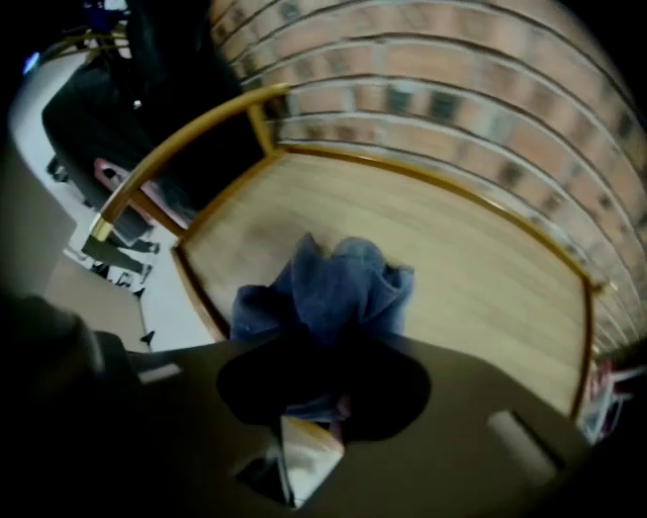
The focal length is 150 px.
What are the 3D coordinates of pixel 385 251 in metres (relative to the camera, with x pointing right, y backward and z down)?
(0.058, -0.139, -0.003)

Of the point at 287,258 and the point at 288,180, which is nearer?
the point at 287,258

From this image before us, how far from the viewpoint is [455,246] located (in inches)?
5.20

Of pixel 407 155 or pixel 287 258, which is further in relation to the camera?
pixel 407 155

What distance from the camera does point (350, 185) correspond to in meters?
0.19

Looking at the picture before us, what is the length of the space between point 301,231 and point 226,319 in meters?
0.11

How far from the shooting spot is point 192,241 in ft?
0.58

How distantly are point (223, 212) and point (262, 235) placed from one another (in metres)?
0.09

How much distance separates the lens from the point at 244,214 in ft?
0.60

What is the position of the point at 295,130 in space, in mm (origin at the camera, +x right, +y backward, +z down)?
(-65, -286, -281)

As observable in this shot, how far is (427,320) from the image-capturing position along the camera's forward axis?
10.6 centimetres

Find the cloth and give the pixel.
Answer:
(339, 289)

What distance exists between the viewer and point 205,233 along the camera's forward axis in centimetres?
17.9

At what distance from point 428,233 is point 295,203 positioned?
155 millimetres

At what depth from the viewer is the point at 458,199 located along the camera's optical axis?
160 mm

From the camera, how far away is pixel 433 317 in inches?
4.19

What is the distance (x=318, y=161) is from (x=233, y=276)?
8.20 inches
